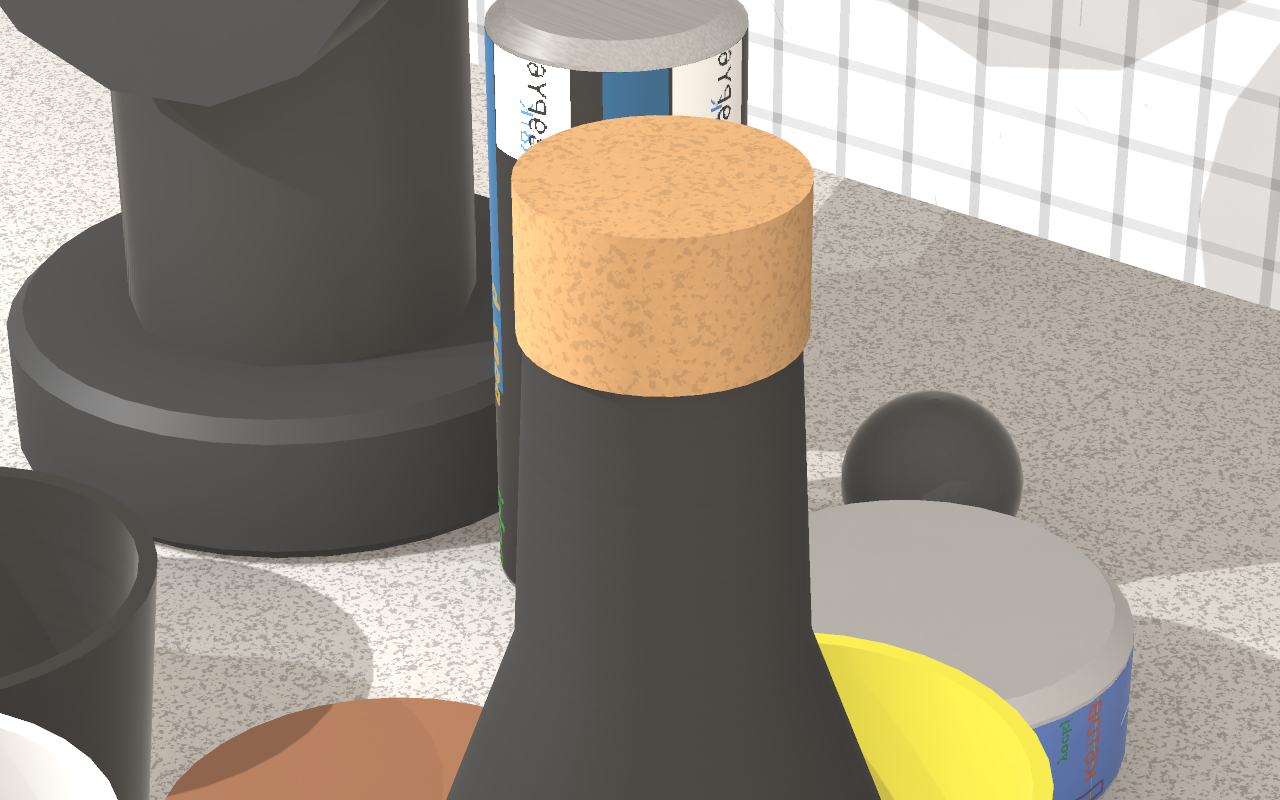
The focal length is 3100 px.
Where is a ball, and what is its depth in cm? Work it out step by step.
Pixel: (933, 454)
Endpoints: (849, 444), (1019, 457)
Apparent size = sqrt((1019 - 849)**2 + (457 - 444)**2) = 170 px
True size ~ 3.7 cm
Depth = focal length * true size / apparent size = 3100 * 3.7 / 170 = 67.5 cm
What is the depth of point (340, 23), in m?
0.627
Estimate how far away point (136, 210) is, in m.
0.697
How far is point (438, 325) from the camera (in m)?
0.711
